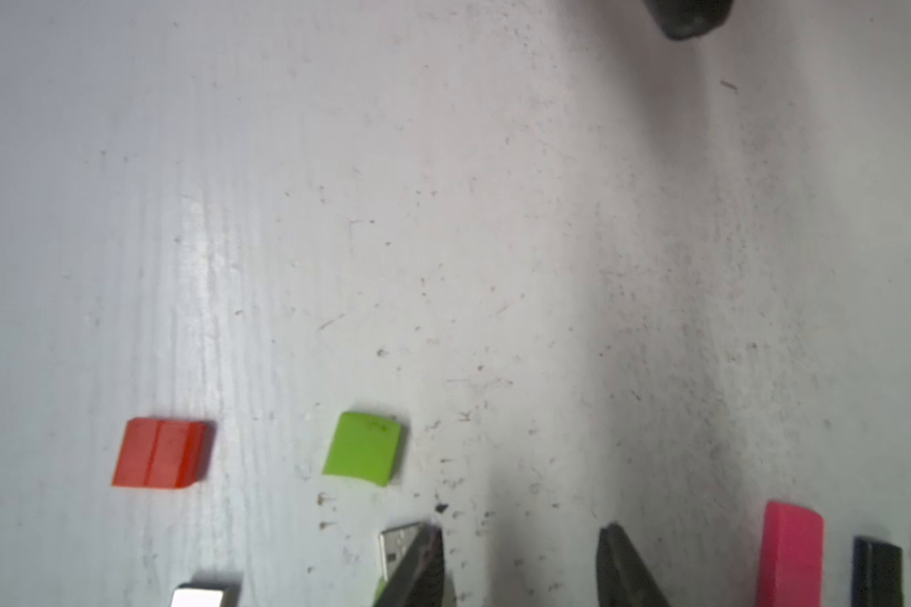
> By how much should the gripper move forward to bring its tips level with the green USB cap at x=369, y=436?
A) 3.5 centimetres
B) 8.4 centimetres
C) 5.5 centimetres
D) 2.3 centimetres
A)
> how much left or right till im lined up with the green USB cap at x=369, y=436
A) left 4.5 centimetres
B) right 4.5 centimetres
A)
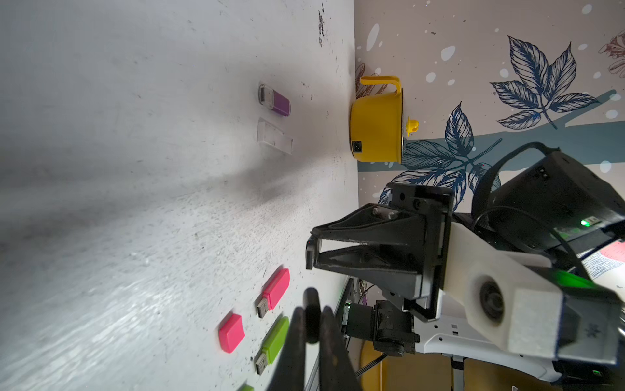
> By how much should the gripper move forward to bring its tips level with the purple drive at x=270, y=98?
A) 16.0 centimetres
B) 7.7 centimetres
A)
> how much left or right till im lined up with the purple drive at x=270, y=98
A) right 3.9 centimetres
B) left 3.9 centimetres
B)
